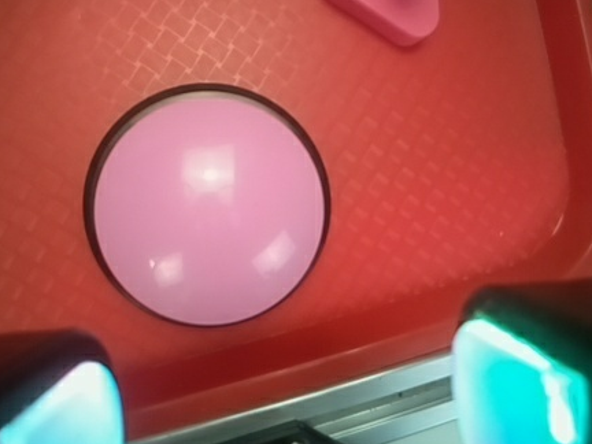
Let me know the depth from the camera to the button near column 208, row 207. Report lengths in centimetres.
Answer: 13.4
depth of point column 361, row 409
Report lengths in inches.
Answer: 7.0
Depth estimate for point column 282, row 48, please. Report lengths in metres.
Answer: 0.167
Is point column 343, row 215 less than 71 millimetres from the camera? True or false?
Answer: False.
